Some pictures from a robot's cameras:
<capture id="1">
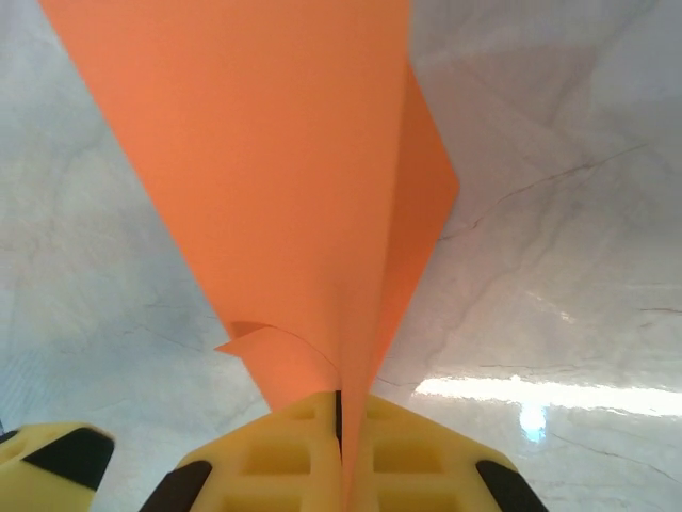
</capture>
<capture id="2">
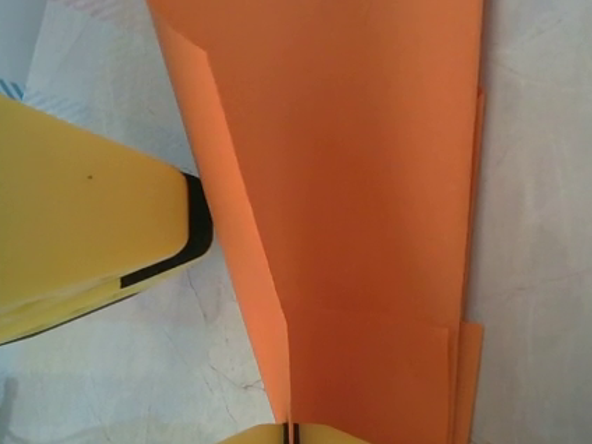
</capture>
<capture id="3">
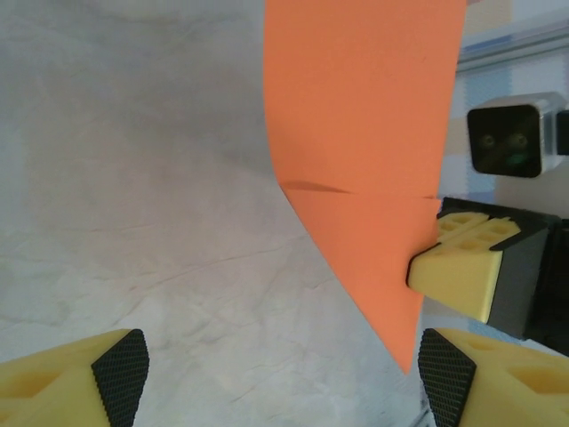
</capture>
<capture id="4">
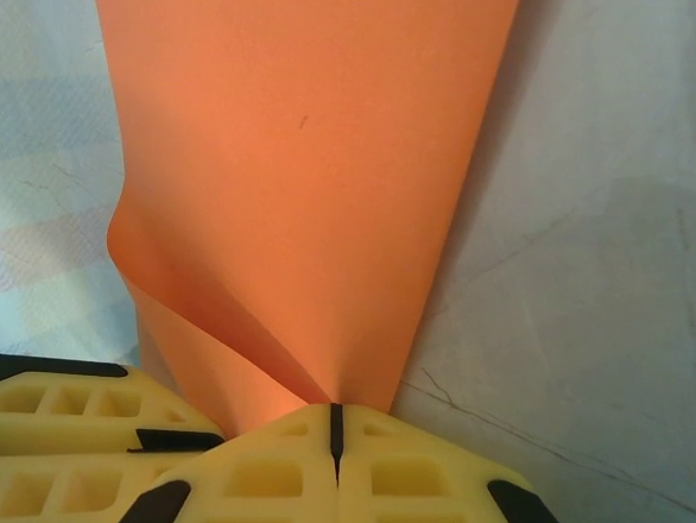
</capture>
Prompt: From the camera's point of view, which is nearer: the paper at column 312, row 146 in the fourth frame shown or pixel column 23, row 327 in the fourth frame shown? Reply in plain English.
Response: The paper at column 312, row 146 in the fourth frame shown is nearer the lens.

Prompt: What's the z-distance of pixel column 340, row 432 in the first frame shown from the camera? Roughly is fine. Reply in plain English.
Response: About 3 in from the camera.

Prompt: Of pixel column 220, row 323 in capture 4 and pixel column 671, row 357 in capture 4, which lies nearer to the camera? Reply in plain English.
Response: Pixel column 671, row 357 in capture 4 sits closer.

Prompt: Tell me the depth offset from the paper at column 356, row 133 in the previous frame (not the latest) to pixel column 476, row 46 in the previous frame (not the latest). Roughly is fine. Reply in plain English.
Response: It's 22 in deeper.

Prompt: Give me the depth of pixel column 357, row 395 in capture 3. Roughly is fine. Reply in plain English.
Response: Its depth is about 16 in.

